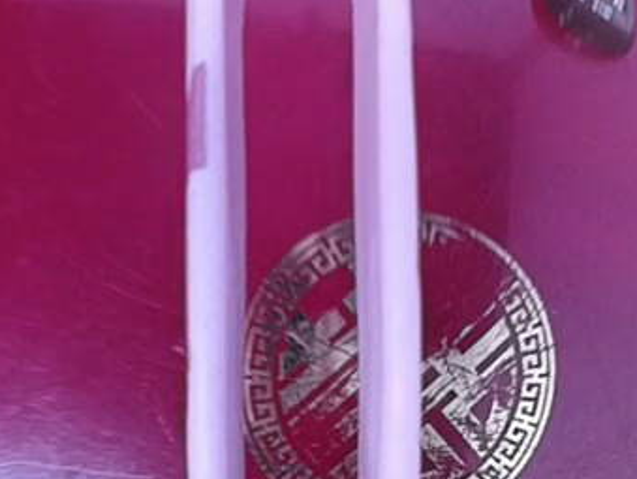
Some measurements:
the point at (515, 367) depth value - 133 mm
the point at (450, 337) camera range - 133 mm
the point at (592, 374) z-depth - 134 mm
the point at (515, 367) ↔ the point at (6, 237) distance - 115 mm
